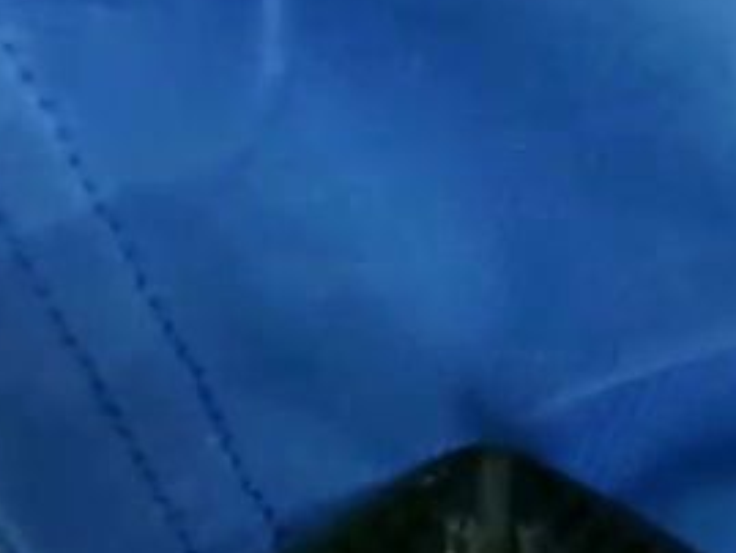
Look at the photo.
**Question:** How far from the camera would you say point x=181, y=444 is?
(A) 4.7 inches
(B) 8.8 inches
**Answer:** (A) 4.7 inches

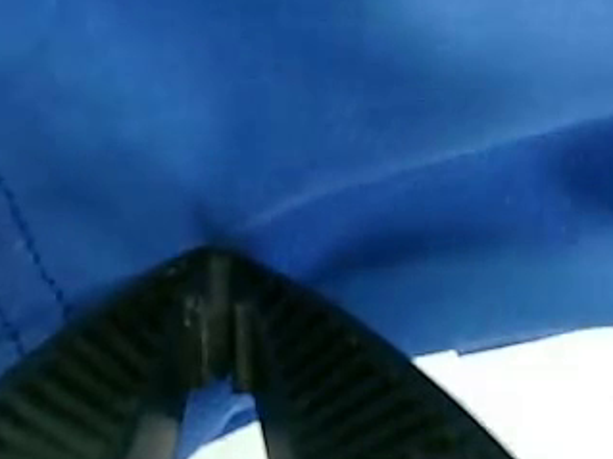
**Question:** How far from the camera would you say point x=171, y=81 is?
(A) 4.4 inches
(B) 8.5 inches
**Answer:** (A) 4.4 inches

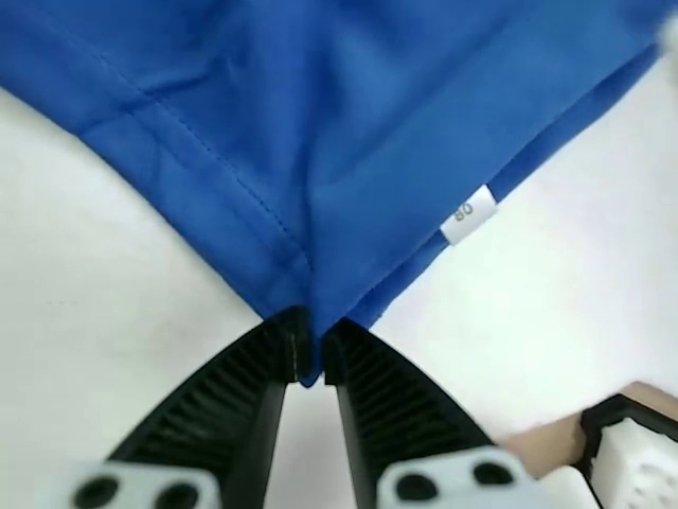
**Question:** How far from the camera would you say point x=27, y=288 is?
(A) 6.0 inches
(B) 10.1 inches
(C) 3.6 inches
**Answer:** (A) 6.0 inches

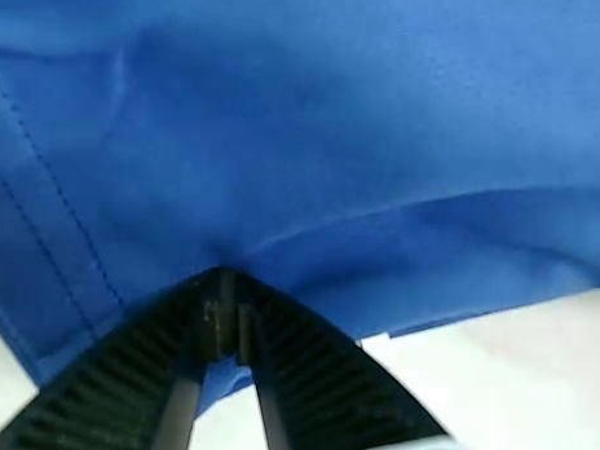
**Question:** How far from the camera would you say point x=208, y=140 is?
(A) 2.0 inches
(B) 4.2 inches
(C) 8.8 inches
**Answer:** (B) 4.2 inches

